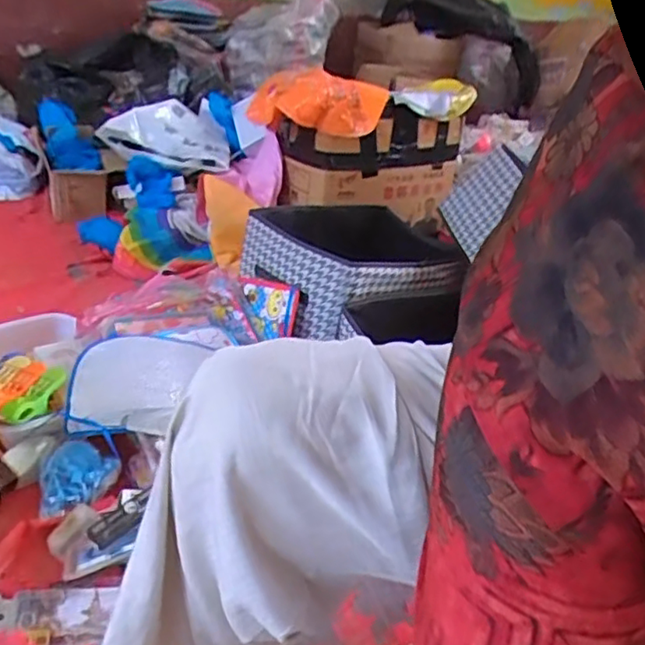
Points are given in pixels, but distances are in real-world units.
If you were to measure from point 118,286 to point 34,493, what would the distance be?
0.609 m

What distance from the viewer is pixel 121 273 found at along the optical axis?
1.414m

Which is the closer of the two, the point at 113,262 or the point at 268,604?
the point at 268,604

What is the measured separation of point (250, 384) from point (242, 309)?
2.718 feet

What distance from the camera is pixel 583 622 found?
18.3 centimetres

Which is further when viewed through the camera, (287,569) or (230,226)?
(230,226)

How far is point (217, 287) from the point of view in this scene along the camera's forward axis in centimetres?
122.8

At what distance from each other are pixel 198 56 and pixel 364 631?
2.210 metres

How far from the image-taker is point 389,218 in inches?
62.73

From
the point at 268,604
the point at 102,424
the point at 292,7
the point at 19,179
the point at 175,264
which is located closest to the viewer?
the point at 268,604

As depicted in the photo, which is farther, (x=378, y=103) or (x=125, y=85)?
(x=125, y=85)

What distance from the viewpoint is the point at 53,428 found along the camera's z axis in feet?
2.941

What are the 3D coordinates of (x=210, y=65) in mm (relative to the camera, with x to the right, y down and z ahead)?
(-437, -1004, 2423)

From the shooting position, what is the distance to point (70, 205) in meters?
1.642

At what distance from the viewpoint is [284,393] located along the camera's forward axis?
1.229ft

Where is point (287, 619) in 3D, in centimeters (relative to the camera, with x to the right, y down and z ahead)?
(-2.2, 18.9, 39.4)

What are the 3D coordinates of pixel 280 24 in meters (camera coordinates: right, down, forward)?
(-0.174, -1.224, 2.546)

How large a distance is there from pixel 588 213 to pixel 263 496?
10.89 inches

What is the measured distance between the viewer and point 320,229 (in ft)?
4.607

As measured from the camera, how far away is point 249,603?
0.384m

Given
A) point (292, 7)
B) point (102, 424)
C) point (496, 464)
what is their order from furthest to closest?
point (292, 7), point (102, 424), point (496, 464)

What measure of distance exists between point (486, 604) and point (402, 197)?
1.461m

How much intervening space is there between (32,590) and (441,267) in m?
0.860
